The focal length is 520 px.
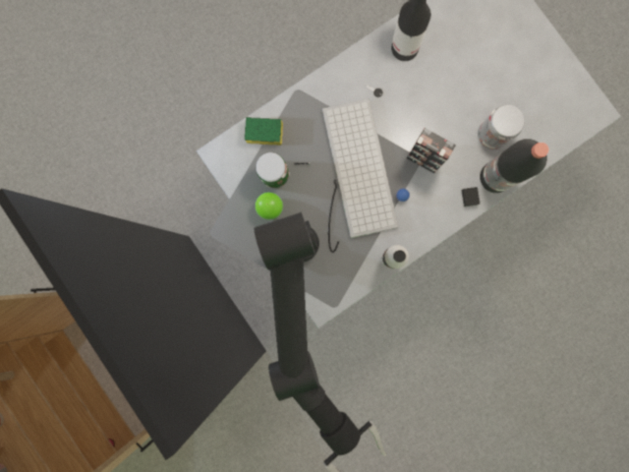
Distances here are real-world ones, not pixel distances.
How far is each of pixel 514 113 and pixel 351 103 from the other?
419 mm

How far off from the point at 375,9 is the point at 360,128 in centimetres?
119.5

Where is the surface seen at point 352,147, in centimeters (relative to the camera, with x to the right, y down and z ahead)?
(10.2, -23.6, 138.5)

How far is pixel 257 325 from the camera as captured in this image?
2.24m

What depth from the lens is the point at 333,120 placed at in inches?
54.80

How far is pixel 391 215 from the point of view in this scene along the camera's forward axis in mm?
1367

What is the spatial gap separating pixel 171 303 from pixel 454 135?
0.92 meters

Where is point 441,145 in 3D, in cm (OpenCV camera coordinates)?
(30.0, -21.4, 121.1)

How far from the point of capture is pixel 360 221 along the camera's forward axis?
4.493ft

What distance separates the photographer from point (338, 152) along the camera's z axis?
54.53 inches

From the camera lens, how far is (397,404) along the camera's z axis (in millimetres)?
2193

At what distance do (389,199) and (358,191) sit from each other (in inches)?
3.39

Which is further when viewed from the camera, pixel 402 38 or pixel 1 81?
pixel 1 81

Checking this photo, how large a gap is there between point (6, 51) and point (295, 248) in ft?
7.27

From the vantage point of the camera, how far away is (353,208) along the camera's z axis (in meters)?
1.37

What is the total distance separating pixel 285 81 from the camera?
91.12 inches

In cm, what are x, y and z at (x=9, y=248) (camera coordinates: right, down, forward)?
(-133.3, 5.4, 231.1)

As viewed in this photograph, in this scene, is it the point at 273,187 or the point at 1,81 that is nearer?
the point at 273,187

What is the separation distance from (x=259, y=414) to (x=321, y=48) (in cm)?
162.1

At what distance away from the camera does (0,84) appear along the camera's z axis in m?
2.37
